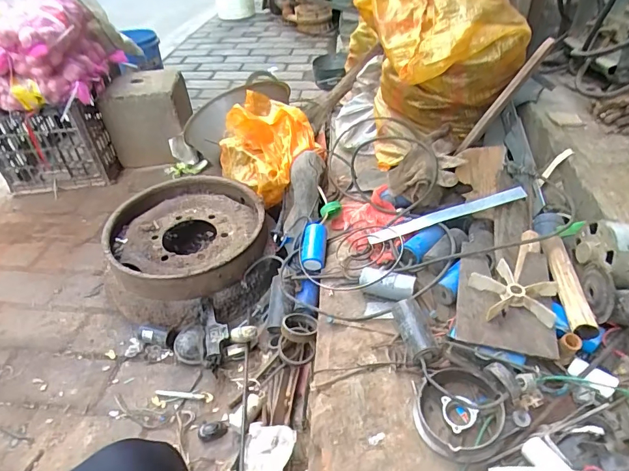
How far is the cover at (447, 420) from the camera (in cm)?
62.5
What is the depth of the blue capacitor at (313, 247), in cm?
95.6
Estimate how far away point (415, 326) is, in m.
0.695
